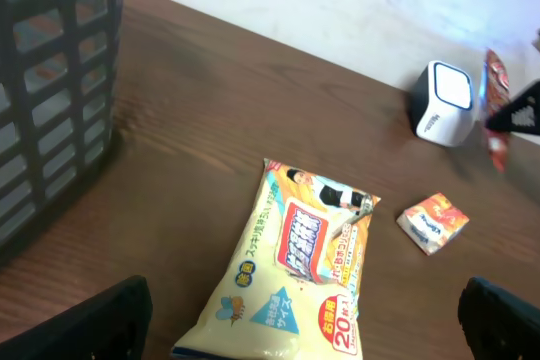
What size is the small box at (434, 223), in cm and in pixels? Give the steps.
Actual span ≈ 5.1 cm
Edges: (416, 205), (450, 239)
Apparent span = √((450 − 416)² + (239 − 205)²) = 48 px
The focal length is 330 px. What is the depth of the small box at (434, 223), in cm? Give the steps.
Distance from the camera = focal length × actual span / apparent span = 330 × 5.1 / 48 = 35.1 cm
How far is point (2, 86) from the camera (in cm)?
13.9
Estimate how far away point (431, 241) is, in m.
0.35
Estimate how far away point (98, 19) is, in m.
0.18
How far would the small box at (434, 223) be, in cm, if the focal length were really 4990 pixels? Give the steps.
Distance from the camera = focal length × actual span / apparent span = 4990 × 5.1 / 48 = 530.2 cm
